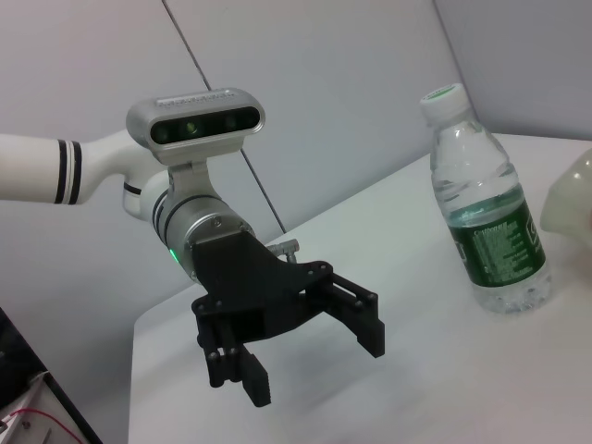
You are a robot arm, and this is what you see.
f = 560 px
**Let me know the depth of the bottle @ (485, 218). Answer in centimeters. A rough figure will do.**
approximately 40 cm

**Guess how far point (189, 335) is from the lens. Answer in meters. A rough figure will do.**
approximately 0.68 m

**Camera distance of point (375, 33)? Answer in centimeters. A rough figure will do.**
approximately 87 cm

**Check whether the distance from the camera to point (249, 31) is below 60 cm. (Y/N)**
N

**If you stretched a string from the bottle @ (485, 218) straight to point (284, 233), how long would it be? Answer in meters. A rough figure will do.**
approximately 0.53 m

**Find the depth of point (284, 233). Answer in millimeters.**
approximately 914 mm

